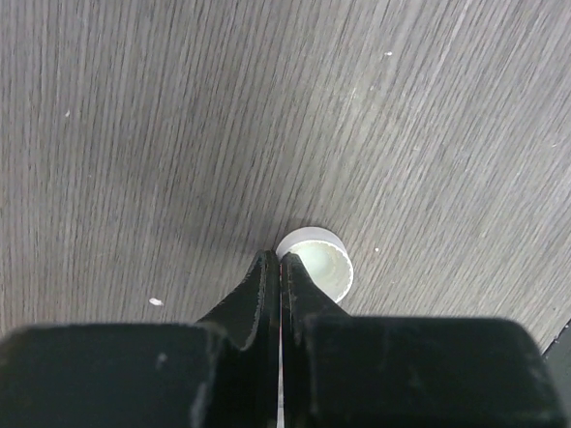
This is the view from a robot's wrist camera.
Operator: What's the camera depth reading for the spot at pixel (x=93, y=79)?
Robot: 12.5 cm
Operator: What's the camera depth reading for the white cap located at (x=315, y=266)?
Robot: 15.4 cm
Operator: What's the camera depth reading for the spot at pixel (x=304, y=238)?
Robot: 14.5 cm
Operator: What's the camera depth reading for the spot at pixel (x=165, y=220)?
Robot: 14.8 cm
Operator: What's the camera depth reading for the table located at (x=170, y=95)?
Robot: 12.8 cm
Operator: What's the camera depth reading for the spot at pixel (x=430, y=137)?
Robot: 14.0 cm
